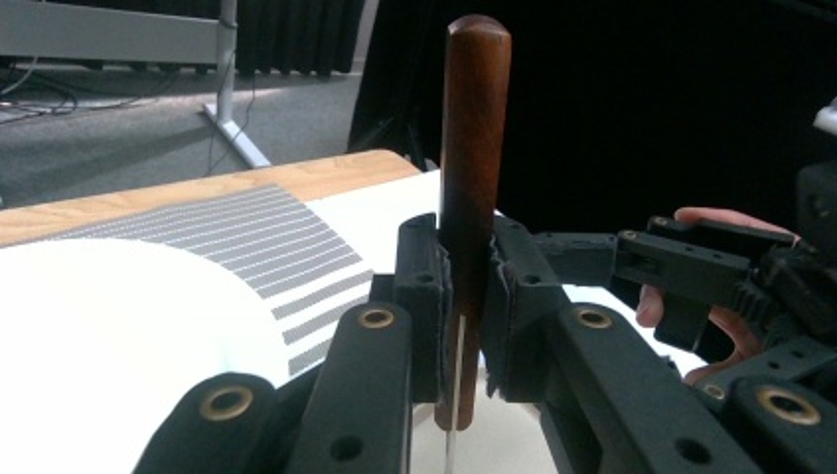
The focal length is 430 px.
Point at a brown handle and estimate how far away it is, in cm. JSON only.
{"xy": [478, 64], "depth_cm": 7.9}
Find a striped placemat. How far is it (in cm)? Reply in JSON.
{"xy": [251, 230], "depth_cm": 38.8}
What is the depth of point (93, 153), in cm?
136.2
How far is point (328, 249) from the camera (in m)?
0.397
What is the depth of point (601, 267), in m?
0.187
